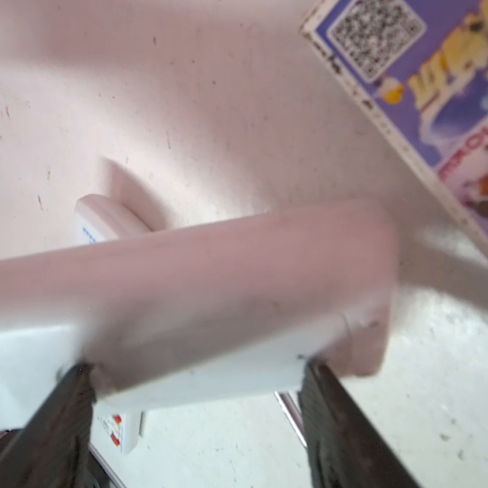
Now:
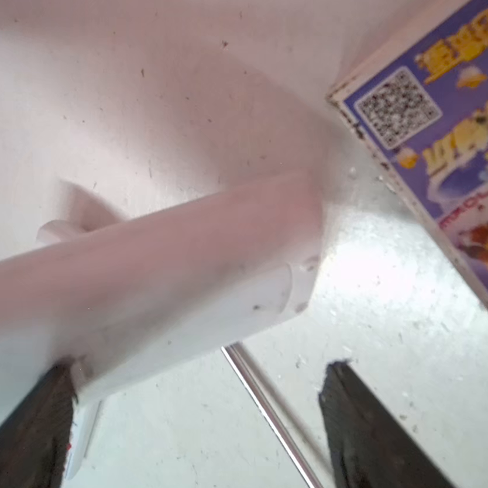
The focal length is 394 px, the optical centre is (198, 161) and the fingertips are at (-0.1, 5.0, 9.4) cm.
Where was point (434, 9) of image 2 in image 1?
out of view
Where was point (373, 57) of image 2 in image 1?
out of view
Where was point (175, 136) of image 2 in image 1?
[186, 103]
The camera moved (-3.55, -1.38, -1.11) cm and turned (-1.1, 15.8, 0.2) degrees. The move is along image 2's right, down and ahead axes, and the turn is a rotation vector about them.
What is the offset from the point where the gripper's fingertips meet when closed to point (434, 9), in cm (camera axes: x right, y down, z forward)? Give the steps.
Same point in image 1: out of view, so can't triangulate
Depth by eye ≈ 8.7 cm
Right of the camera ≈ 5.2 cm
Down from the camera ≈ -3.1 cm
Offset = (right, down, depth) - fingertips = (5.2, -3.1, 8.7) - (-0.1, 5.0, 9.4) = (5.3, -8.1, -0.7) cm
Between the fingers? no
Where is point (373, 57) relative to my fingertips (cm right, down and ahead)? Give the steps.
Same point in image 1: out of view, so can't triangulate
Depth by eye ≈ 9.4 cm
Right of the camera ≈ 4.2 cm
Down from the camera ≈ -2.3 cm
Offset = (right, down, depth) - fingertips = (4.2, -2.3, 9.4) - (-0.1, 5.0, 9.4) = (4.3, -7.3, 0.0) cm
Between the fingers? no
